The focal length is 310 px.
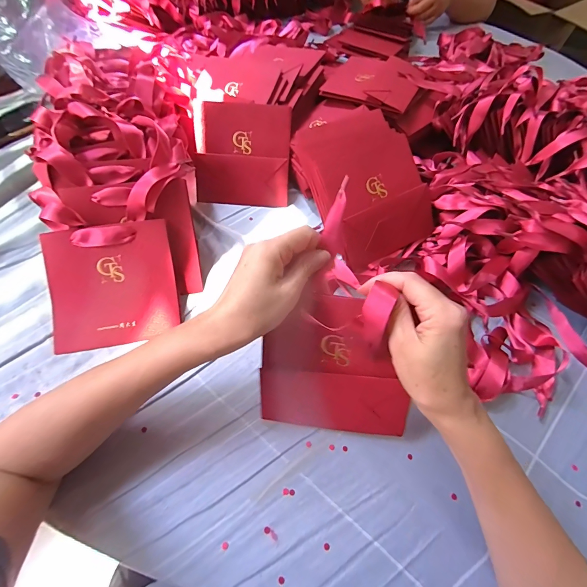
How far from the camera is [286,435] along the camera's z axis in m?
0.312

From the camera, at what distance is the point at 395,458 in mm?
304

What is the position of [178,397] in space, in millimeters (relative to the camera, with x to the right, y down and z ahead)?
(-122, 110, 325)

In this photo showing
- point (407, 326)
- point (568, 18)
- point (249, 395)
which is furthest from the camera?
point (568, 18)

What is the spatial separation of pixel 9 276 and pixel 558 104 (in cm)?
78.5

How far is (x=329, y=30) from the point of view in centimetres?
81.3

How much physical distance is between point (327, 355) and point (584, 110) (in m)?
0.501

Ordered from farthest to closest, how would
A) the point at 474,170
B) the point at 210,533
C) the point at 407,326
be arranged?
the point at 474,170
the point at 210,533
the point at 407,326

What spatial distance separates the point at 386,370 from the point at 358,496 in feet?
0.421

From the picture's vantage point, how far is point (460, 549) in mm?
272

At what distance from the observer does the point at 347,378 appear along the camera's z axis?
0.919ft

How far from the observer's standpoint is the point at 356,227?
39.4cm

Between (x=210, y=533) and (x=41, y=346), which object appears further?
(x=41, y=346)

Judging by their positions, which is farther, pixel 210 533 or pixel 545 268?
pixel 545 268

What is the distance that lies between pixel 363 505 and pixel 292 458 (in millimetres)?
76

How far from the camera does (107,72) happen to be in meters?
0.460

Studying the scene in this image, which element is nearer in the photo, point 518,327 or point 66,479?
point 66,479

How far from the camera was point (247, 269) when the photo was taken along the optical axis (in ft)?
0.770

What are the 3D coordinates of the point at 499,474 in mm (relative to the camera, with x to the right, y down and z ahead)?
(147, 129, 218)

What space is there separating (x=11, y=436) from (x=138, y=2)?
0.865 metres

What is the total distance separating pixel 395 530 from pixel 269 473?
12.4cm

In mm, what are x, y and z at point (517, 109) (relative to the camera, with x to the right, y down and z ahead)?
(335, -275, 459)

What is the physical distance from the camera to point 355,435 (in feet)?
1.031
